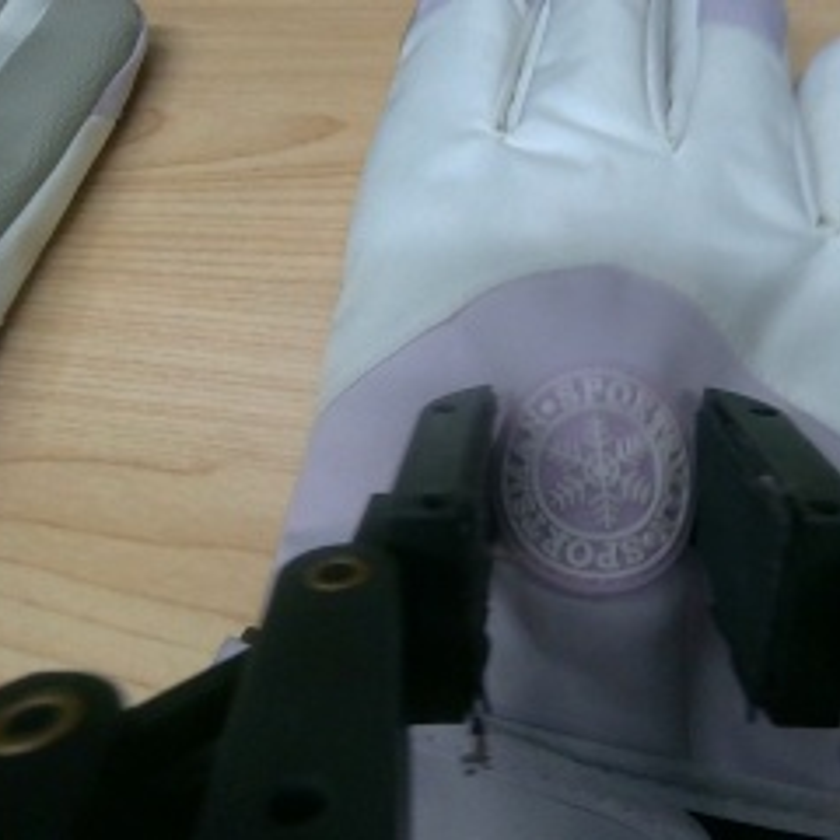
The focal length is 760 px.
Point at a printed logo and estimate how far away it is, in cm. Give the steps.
Location: (596, 463)
Opposite edges: (595, 369), (595, 589)
Size in the image = 589 - 369 = 220 px
Real size ≈ 2.8 cm
Distance from the camera = focal length · real size / size in the image = 760 · 2.8 / 220 = 9.7 cm
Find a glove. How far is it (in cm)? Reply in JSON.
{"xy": [642, 218], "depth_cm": 11.0}
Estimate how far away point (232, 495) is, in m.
0.157
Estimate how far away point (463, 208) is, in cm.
11.9
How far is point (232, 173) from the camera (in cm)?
19.3
